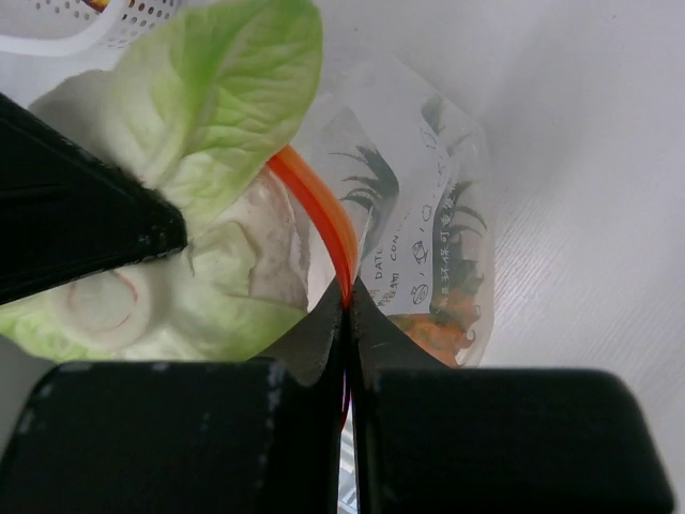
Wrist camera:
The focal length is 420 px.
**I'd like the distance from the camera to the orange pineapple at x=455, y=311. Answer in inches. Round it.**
12 inches

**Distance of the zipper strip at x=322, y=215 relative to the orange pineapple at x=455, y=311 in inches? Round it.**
7 inches

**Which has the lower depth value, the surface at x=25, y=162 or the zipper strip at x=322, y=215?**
the surface at x=25, y=162

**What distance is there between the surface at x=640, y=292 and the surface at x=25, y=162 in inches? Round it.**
14 inches

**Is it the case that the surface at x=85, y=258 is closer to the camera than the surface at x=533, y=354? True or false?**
true

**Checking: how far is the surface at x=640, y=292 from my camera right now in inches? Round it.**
12 inches

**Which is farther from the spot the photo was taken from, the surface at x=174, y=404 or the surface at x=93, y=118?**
the surface at x=93, y=118

